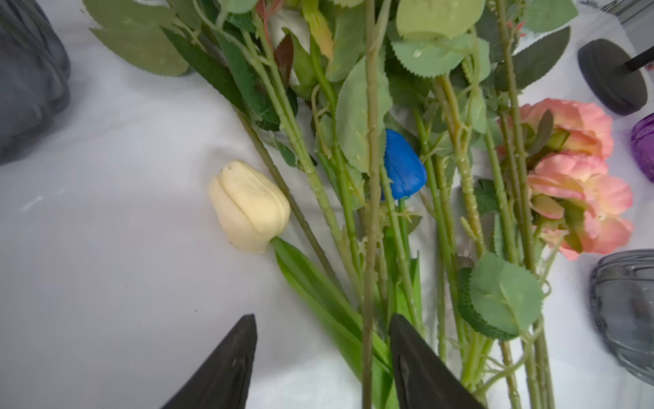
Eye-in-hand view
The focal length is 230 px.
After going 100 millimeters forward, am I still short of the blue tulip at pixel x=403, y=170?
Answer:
No.
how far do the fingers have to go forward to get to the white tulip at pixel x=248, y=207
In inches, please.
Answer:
Roughly 1.0 inches ahead of the tips.
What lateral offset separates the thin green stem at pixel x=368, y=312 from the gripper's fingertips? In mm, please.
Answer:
Probably 18 millimeters to the right.
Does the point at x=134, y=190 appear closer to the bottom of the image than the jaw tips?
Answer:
No.
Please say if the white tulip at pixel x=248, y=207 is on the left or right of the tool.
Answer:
Should be left.
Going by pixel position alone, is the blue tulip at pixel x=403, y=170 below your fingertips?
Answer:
No.
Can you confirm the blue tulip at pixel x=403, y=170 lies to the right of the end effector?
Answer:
Yes.
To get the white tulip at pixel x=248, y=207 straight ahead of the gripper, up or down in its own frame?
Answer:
Go up.
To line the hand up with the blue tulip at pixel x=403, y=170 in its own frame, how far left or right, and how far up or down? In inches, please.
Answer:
Move 1.8 inches to the right and 1.7 inches up.
